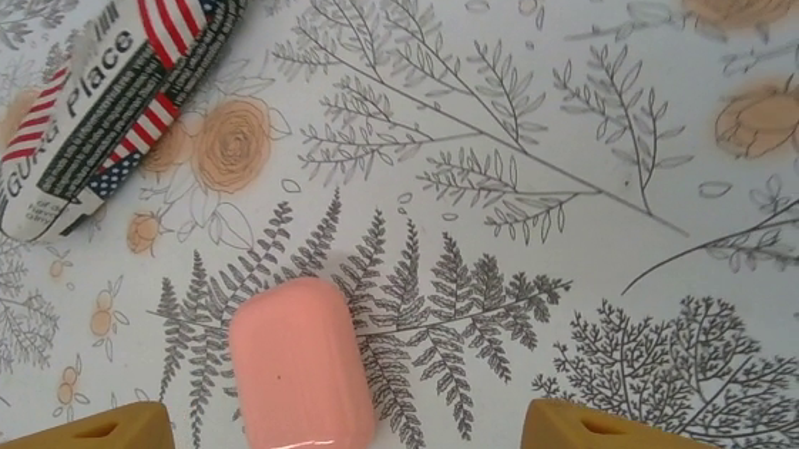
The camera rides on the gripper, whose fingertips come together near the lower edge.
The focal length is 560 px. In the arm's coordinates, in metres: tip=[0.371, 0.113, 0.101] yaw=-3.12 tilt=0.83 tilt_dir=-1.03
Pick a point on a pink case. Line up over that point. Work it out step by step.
Pink case: pixel (301, 375)
Going straight down, the gripper lands at: (483, 399)
Error right in the image: about -0.048 m
Error up in the image: about 0.007 m
Image right, in the arm's axes = (cos(yaw), sin(yaw)) = (cos(-3.12), sin(-3.12)) = (-1.000, -0.022)
Image up, in the arm's axes = (-sin(yaw), cos(yaw)) = (0.022, -1.000)
Move = error right * image right + error up * image up = -0.048 * (-1.000, -0.022) + 0.007 * (0.022, -1.000) = (0.048, -0.006) m
New position = tip + move = (0.371, 0.113) + (0.048, -0.006) = (0.419, 0.107) m
Length of the move = sqrt(0.048^2 + (-0.006)^2) = 0.048 m
Lined up already (within 0.02 m)? 0.048 >= 0.02, so no
